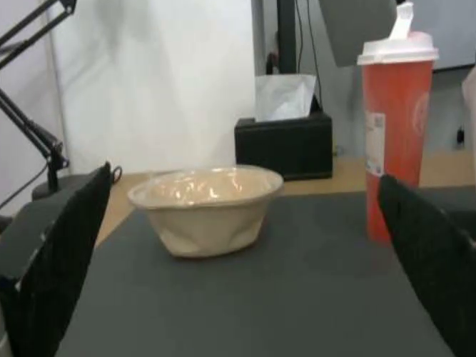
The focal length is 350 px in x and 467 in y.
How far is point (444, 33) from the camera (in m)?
2.389
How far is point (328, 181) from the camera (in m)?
0.689
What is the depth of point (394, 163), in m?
0.410
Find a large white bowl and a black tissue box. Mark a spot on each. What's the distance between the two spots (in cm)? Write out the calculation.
Large white bowl: pixel (206, 212), depth ≈ 42.2 cm
Black tissue box: pixel (294, 148), depth ≈ 71.1 cm
Difference in the image plane ≈ 19.3 cm
Depth difference = 71.1 - 42.2 = 28.9 cm
Total distance = √(difference in the image plane² + depth difference²) = √(19.3² + 28.9²) = 34.8 cm
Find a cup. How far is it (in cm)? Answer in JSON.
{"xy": [396, 62], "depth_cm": 38.1}
